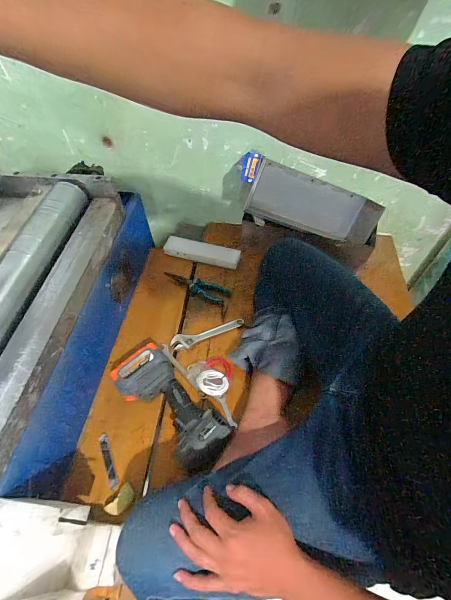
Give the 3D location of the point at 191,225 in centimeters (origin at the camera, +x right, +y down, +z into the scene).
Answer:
(-11.8, -26.3, 108.8)

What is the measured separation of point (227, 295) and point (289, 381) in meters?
0.33

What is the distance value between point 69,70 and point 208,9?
137 millimetres

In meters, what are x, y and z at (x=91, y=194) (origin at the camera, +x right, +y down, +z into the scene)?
(-0.306, -0.241, 0.705)

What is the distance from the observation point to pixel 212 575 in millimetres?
384

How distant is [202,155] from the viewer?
0.85m

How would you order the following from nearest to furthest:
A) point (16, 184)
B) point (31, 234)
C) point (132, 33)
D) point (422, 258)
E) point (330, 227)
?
1. point (132, 33)
2. point (31, 234)
3. point (16, 184)
4. point (330, 227)
5. point (422, 258)

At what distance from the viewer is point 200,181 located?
0.93m

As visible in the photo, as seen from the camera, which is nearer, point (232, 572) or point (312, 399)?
point (232, 572)

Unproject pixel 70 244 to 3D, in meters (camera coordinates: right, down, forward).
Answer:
(-0.318, -0.114, 0.635)

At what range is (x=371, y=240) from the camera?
2.650 feet

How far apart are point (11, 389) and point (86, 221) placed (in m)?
0.37

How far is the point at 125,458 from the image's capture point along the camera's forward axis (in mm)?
630

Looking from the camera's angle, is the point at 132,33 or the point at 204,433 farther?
the point at 204,433

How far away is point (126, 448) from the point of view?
2.104 ft

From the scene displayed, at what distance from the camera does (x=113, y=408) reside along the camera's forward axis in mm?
687

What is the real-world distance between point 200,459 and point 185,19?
615mm

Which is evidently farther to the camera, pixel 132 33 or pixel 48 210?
pixel 48 210

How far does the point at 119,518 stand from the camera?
0.55 metres

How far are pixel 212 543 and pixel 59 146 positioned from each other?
100.3 cm

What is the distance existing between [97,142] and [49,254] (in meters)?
0.42

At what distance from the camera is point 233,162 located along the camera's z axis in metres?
0.84

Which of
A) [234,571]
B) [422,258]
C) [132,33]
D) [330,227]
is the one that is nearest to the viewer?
[132,33]
